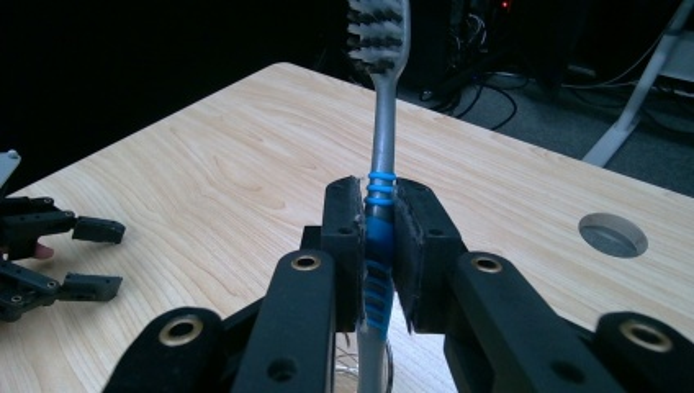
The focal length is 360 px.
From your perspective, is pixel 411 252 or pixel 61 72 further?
pixel 61 72

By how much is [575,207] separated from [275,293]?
13.69 inches

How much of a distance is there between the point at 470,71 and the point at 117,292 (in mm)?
1719

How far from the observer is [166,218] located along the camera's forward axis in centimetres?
37.2

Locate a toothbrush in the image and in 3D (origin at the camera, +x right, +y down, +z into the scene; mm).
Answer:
[378,238], at (9, 11, 96)

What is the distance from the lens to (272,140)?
0.46 m

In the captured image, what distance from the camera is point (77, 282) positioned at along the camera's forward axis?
277mm

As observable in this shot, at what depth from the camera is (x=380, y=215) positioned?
9.7 centimetres

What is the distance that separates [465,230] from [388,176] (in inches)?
9.65

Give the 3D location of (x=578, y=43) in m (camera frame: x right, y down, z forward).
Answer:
(1.168, -0.769, 1.776)

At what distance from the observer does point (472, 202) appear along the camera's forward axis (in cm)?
34.6

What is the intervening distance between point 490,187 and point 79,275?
37.2 cm

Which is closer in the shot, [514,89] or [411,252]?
[411,252]

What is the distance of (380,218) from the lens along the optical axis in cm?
9.7

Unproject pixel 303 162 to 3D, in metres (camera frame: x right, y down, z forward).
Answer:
(-0.050, -0.039, 0.416)

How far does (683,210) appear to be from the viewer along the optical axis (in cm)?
31.4

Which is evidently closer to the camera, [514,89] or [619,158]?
[619,158]

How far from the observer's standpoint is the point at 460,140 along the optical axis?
0.42 metres
